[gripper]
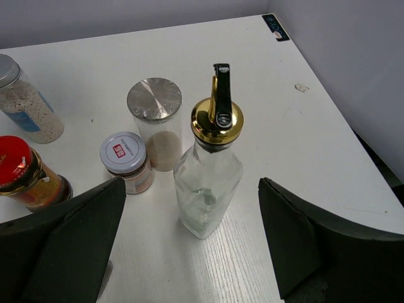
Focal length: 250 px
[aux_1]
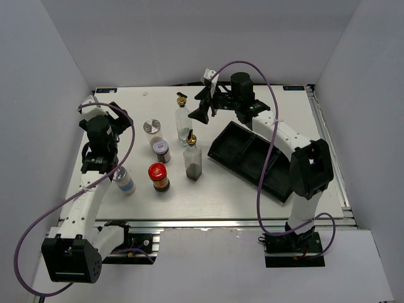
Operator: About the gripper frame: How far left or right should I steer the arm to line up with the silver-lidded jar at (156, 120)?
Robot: Left 0.050 meters.
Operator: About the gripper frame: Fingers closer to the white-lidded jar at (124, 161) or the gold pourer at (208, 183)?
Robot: The gold pourer.
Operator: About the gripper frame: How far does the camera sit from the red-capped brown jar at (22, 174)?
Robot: Approx. 0.278 meters.
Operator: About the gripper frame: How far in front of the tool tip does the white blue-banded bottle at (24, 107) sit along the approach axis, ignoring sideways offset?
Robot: Approx. 0.205 meters.
